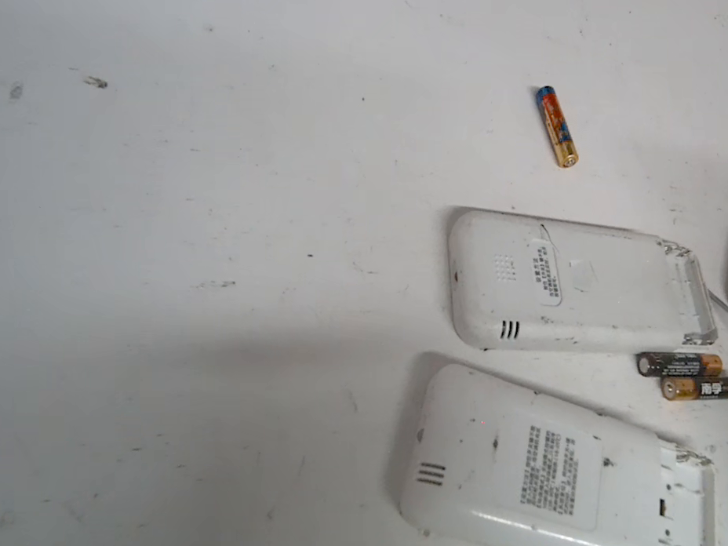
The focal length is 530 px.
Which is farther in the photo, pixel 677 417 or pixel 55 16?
pixel 55 16

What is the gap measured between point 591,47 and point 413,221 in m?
0.174

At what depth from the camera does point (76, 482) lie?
0.172 m

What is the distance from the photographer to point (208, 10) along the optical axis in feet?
0.826

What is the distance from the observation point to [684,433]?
0.688 ft

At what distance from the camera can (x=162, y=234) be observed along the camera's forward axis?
20.7 cm

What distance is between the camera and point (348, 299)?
20.9 cm

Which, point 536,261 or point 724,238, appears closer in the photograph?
point 536,261

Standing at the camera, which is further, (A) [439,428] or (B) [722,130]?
(B) [722,130]

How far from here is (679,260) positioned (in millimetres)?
231

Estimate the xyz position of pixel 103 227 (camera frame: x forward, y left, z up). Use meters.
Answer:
(0.204, 0.083, 0.014)

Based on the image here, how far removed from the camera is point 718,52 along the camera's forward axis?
0.335 m

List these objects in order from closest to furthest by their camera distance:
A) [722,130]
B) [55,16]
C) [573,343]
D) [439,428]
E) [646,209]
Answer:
[439,428]
[573,343]
[55,16]
[646,209]
[722,130]

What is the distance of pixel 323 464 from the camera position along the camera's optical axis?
0.183m

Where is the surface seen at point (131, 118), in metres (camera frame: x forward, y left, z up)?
(0.223, 0.081, 0.053)

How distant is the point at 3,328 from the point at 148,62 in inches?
4.22

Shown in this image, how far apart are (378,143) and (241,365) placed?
10.7cm

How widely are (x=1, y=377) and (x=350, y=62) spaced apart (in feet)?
0.565

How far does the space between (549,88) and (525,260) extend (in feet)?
0.348

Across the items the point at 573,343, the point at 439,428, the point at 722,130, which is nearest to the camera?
the point at 439,428

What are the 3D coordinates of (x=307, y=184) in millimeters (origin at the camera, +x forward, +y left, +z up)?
(226, 20, 33)

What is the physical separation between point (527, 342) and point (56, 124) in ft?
0.603

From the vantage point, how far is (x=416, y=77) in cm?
26.3
